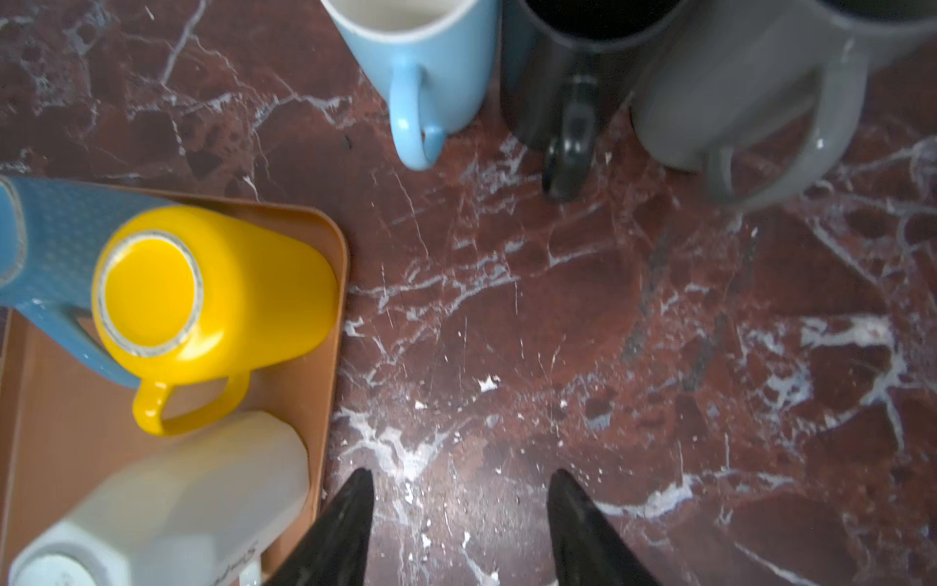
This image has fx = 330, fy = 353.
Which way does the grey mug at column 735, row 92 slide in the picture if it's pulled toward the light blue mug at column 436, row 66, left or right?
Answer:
left
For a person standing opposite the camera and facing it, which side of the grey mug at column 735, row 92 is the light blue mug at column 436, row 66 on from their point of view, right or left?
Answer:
right
